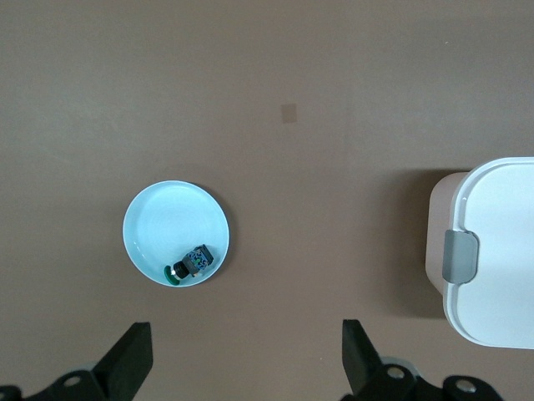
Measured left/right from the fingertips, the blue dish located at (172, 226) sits 6.3 inches to the left.
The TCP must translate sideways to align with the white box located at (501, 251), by 11.2 inches to the right.
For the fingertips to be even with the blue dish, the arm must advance 15.8 inches.
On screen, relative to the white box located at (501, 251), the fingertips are lower.
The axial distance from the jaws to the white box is 8.5 inches.
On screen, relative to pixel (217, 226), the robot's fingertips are lower.
